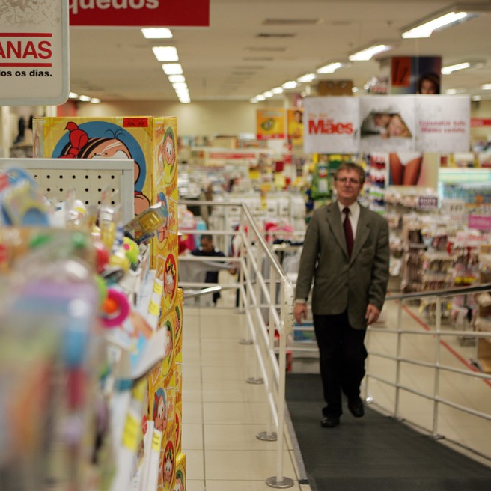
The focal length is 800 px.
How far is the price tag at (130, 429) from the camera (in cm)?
110.3
